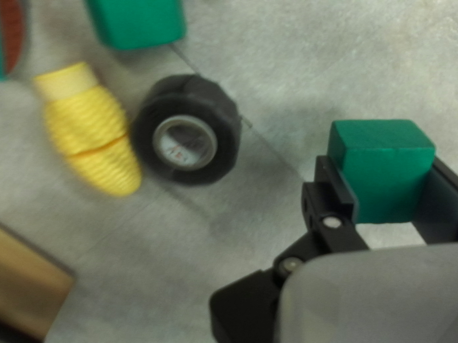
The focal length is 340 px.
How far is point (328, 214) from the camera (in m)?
0.119
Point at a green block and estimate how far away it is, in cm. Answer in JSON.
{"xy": [390, 181], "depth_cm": 14.4}
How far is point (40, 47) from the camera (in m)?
0.174
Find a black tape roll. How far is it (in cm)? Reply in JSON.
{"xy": [187, 131], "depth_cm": 16.8}
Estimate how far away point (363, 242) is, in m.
0.106
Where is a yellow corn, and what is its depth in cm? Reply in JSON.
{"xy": [94, 136], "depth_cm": 16.8}
